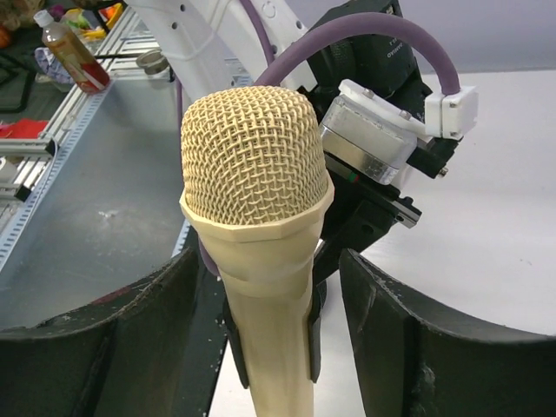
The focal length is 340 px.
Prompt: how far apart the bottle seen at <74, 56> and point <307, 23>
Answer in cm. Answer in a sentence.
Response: The bottle seen at <74, 56> and point <307, 23> sit about 51.7cm from each other.

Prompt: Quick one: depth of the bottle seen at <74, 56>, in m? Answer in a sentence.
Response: From the viewpoint of this photo, the bottle seen at <74, 56> is 0.745m away.

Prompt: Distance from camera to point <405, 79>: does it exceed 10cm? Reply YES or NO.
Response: YES

